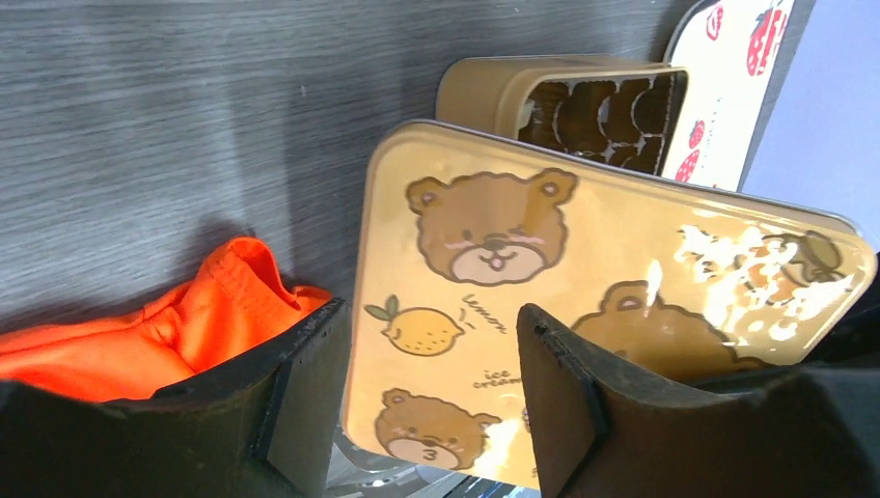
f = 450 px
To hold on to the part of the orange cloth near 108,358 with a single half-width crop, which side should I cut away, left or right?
Right
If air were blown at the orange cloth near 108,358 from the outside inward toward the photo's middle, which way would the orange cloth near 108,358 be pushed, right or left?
Right
